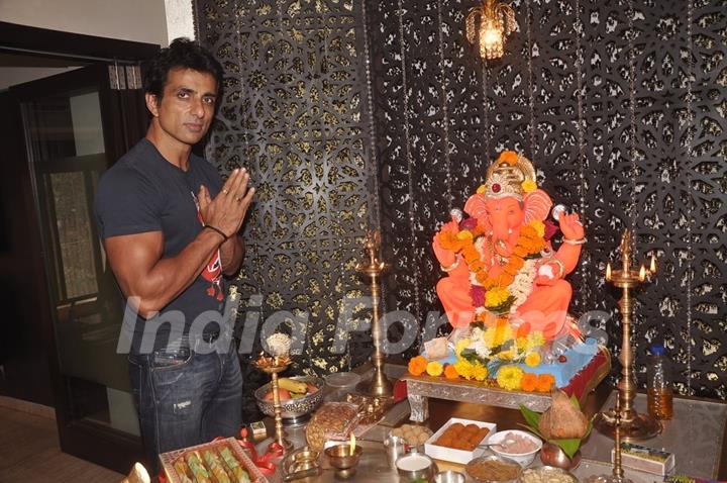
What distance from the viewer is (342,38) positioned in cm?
344

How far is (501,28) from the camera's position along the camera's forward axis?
3.02m

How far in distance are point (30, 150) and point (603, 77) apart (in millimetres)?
3970

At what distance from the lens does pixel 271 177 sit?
3.55 m

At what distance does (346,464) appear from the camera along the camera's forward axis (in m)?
2.13

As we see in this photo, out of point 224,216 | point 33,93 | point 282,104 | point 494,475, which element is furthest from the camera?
point 33,93

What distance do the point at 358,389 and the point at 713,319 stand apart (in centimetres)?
173

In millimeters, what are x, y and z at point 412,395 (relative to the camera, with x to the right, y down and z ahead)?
(218, 685, 2650)

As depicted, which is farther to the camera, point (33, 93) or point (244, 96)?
point (33, 93)

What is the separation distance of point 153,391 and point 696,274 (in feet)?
8.23

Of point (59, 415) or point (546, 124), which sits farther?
point (59, 415)

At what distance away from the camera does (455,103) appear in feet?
10.8

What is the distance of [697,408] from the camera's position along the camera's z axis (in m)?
2.63

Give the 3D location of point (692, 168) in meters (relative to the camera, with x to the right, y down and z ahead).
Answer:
(1.53, -0.34, 2.78)

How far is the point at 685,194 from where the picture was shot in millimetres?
2812

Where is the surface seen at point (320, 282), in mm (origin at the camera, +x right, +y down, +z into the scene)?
(-257, 245, 3572)

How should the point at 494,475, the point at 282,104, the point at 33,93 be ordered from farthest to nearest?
the point at 33,93 → the point at 282,104 → the point at 494,475

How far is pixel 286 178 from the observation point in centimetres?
356

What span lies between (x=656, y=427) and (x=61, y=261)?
13.3 feet

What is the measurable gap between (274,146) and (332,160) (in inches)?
14.4

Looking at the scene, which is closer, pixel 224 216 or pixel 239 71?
pixel 224 216

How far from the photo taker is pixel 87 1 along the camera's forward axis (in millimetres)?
3148

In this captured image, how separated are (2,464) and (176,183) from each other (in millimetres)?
3403
